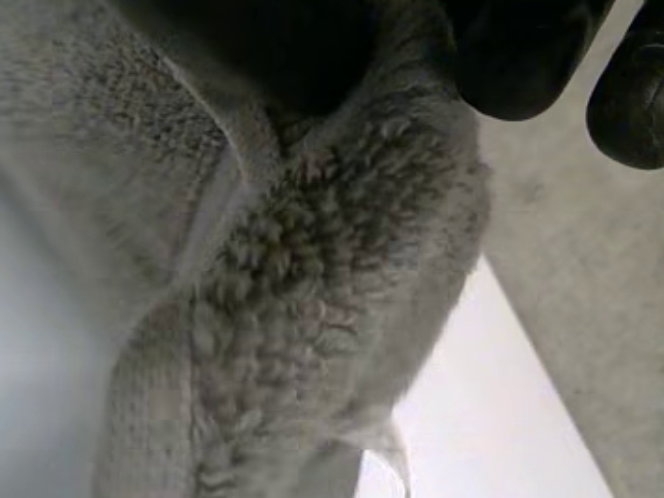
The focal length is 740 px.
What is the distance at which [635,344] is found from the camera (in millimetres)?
653

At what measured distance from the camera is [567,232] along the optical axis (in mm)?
676

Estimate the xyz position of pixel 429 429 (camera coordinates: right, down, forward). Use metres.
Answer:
(0.072, 0.129, 0.540)

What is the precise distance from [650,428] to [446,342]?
217mm

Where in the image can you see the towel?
[271,295]

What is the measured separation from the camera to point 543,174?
68.1 centimetres

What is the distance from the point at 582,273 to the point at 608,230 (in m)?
0.048

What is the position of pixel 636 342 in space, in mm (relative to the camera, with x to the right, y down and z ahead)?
(277, 85, 653)

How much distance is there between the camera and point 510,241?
0.711 metres

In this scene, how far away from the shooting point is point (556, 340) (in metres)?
0.698

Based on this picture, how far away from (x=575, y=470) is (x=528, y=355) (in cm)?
11.0

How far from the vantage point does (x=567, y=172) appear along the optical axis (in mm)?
667

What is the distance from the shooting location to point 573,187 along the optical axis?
2.184ft

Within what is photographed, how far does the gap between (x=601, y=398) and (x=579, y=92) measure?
286 millimetres

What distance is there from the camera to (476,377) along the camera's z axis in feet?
2.025
